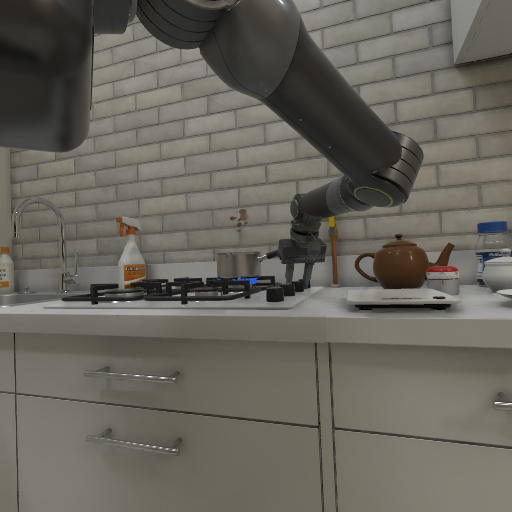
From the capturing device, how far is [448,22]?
1.005 metres

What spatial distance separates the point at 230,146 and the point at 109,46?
0.706 m

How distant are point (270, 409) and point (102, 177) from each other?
1.193 metres

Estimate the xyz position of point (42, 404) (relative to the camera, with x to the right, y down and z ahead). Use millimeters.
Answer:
(-464, 323, 743)

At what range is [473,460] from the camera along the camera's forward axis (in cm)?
48.6

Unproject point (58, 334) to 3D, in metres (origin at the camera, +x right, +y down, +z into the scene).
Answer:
(-0.422, 0.168, 0.731)

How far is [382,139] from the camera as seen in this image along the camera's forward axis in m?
0.447

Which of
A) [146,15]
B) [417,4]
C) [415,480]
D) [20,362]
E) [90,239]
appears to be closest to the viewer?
[146,15]

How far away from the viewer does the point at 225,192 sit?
122.1cm

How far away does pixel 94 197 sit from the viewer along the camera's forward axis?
1.406 meters

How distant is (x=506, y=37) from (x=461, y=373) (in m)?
0.898

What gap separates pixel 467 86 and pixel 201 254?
3.210 ft

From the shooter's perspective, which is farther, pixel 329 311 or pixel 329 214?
pixel 329 214

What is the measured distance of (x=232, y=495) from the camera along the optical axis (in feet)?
1.972

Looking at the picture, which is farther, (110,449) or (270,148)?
(270,148)

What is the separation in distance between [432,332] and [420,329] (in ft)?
0.050

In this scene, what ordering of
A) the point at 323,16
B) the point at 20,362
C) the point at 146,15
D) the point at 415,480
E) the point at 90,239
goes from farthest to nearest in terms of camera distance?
the point at 90,239, the point at 323,16, the point at 20,362, the point at 415,480, the point at 146,15

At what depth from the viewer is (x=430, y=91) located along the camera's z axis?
3.330ft

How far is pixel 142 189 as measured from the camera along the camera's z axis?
1.332 meters

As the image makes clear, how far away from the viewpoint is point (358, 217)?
1079mm

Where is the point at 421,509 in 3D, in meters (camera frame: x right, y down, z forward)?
(0.245, 0.376, 0.506)

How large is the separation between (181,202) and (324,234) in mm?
544

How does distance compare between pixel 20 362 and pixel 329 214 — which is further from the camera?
pixel 20 362
